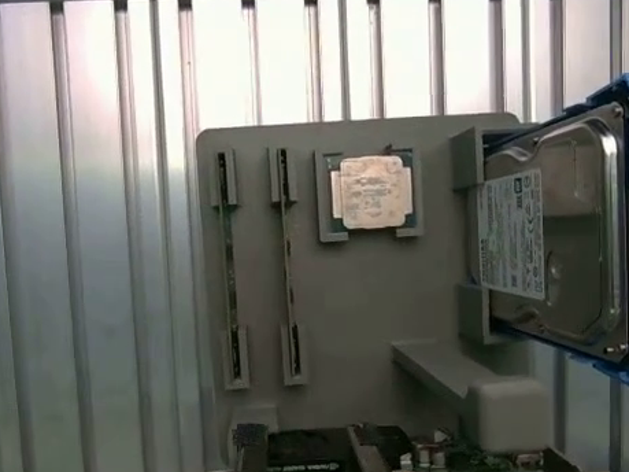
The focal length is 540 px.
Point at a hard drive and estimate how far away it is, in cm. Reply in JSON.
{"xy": [569, 253], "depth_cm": 22.9}
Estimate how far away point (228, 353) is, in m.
0.331
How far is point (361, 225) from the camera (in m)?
0.328
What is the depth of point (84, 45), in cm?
33.6
